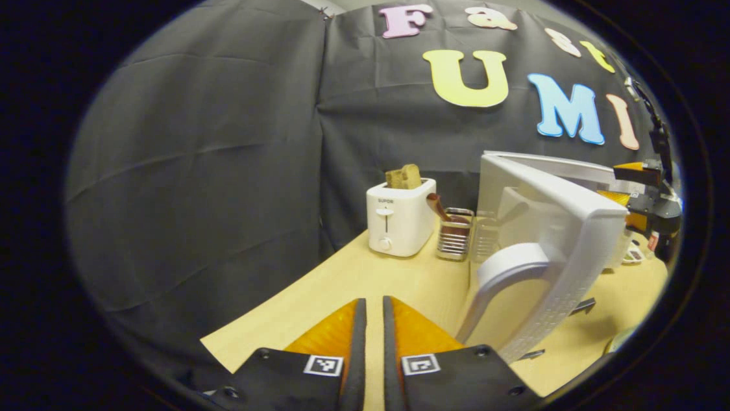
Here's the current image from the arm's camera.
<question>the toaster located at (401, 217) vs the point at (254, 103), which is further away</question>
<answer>The point at (254, 103)</answer>
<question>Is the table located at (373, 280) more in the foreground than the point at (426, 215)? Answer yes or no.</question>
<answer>Yes</answer>
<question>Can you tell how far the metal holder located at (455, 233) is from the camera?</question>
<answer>About 0.447 m</answer>
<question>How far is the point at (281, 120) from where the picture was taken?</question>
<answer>About 0.701 m</answer>
